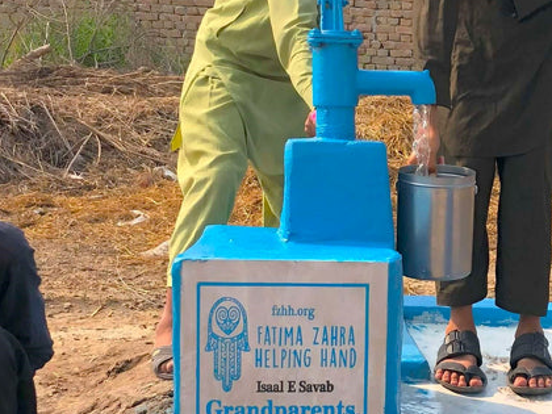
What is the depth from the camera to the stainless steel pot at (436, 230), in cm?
257.0
